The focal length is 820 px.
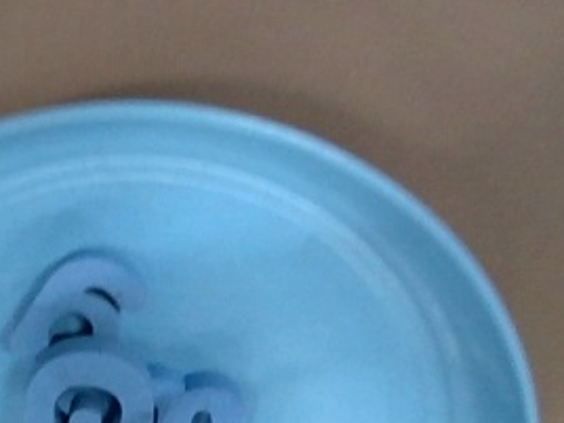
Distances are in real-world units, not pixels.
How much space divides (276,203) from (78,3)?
0.216 ft

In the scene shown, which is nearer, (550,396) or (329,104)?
(329,104)

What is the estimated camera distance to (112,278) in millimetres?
195

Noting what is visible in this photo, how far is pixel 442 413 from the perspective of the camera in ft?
0.710

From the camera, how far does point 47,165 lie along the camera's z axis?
0.181 meters

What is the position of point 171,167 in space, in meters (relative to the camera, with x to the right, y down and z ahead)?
(-0.026, -0.010, 0.188)

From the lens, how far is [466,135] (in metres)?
0.208

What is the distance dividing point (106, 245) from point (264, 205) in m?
0.039

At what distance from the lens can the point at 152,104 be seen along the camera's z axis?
174mm

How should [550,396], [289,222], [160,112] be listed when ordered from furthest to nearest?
[550,396] → [289,222] → [160,112]

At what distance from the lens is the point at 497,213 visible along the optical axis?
8.52 inches

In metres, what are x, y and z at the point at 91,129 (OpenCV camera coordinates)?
(-0.042, -0.018, 0.177)

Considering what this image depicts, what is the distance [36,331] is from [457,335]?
0.338ft

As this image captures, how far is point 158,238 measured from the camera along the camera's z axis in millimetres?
195

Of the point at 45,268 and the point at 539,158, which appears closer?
the point at 45,268

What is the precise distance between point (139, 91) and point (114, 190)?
0.080 ft

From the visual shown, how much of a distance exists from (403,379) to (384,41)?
85 mm

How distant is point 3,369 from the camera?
0.198 meters

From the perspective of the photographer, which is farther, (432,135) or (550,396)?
(550,396)

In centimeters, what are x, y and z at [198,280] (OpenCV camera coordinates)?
(-2.1, 1.7, 20.0)

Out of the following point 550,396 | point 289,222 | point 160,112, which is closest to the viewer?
point 160,112

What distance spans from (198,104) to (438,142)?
2.38 inches

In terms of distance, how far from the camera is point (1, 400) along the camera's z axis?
0.200 meters
